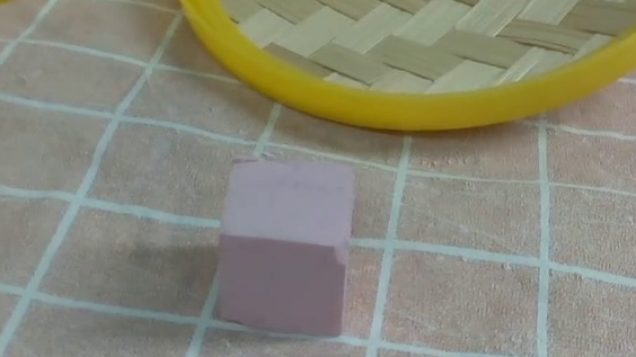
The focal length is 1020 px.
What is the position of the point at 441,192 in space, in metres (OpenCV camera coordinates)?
(0.041, 0.004, 0.339)

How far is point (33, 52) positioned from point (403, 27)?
0.137 metres

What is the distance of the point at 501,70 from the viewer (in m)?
0.366

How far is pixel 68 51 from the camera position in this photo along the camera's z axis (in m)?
0.393

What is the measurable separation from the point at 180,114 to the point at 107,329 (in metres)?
0.102

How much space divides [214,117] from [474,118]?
91mm

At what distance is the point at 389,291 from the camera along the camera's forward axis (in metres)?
0.301

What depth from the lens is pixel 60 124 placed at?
1.172 feet

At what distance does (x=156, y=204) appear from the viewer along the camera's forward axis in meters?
0.328

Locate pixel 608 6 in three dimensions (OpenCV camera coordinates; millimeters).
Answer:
(106, -63, 372)

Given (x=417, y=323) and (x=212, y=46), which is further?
(x=212, y=46)

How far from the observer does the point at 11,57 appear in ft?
1.269

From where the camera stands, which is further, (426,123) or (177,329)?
(426,123)

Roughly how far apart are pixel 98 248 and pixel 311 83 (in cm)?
9.8

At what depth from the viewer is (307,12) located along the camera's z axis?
0.412m

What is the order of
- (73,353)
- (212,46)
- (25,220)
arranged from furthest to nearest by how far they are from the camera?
(212,46), (25,220), (73,353)

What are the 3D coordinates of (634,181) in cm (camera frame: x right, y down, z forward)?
(11.0, 0.1, 34.8)

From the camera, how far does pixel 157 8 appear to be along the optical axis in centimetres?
42.1

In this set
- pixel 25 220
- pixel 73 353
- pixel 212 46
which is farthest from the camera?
pixel 212 46

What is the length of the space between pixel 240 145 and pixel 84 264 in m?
0.073

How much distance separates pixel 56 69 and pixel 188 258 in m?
0.110

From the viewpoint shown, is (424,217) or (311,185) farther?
(424,217)

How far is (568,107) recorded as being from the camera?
15.07 inches
